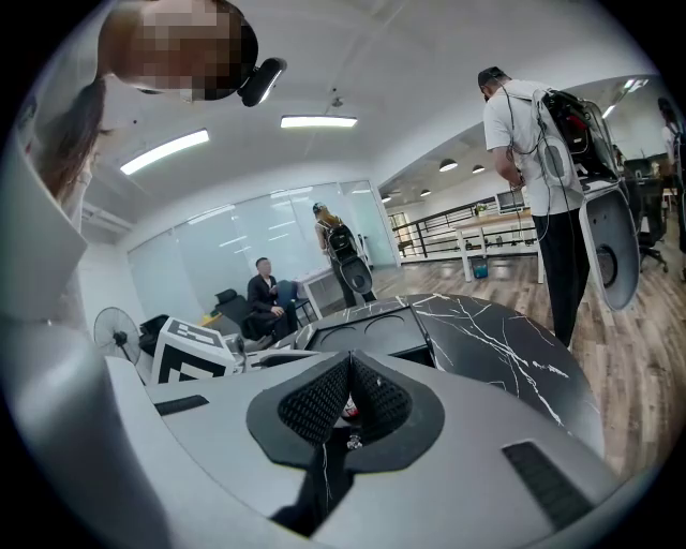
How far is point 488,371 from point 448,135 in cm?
332.5

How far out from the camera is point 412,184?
463.6 cm

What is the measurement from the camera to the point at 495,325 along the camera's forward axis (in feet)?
0.869

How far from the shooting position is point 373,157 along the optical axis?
3438mm

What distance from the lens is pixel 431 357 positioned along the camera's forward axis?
0.712 ft

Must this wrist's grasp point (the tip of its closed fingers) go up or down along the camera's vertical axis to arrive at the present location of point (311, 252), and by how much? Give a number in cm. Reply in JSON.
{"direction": "up", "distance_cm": 44.9}

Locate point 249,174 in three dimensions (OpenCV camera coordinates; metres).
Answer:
(-1.891, -1.836, 2.432)

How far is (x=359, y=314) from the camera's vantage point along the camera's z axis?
57.8 centimetres

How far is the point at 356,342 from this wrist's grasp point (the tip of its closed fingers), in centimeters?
21.1

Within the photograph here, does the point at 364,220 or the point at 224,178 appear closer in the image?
the point at 224,178

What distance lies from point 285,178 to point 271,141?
92.7cm

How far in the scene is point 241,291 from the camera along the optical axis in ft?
7.909

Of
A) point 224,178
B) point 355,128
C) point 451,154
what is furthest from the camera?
point 451,154

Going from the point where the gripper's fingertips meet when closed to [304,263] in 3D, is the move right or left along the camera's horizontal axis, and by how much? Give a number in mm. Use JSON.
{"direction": "left", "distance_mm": 855}

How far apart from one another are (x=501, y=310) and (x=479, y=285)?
5.935 feet

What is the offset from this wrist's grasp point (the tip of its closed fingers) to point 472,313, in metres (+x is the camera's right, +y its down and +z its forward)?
(0.301, 0.045, 0.230)

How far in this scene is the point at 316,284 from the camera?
2.961m

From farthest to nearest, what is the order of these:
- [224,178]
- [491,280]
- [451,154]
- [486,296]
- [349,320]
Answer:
[451,154], [224,178], [491,280], [486,296], [349,320]

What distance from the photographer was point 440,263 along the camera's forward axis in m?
3.045

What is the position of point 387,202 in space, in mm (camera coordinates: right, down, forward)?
(1205, -2386, 5095)

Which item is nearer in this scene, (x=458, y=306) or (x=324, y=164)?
(x=458, y=306)

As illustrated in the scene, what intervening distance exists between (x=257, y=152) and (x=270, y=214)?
4.418ft

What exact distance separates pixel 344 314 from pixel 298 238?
258.9 cm

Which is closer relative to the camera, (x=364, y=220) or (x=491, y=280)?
(x=491, y=280)

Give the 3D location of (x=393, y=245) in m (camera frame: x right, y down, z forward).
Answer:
(1.060, -0.709, 3.935)

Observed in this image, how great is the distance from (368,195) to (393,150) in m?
1.182

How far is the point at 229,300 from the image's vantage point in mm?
1904
